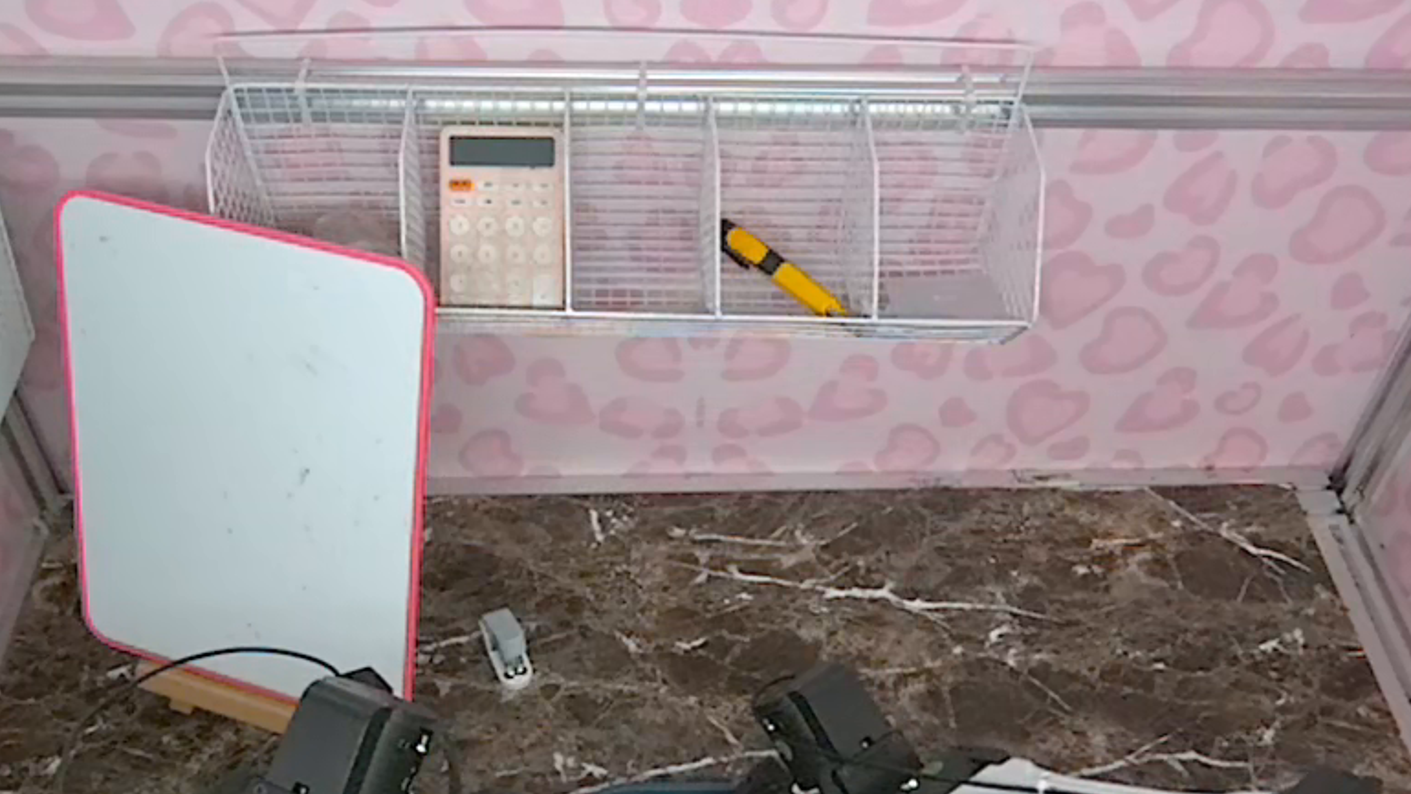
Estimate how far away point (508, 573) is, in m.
1.18
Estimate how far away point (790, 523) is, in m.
1.21
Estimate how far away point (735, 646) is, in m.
1.12
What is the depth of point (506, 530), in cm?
120.8
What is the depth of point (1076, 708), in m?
1.08
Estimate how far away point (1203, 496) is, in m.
1.23
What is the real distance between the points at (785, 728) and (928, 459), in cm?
53.7
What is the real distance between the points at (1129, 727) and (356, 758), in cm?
69.4
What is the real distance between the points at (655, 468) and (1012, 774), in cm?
62.4
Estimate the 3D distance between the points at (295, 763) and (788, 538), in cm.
67.2
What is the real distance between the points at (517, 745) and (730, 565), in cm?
25.3
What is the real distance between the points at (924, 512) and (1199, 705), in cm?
28.2
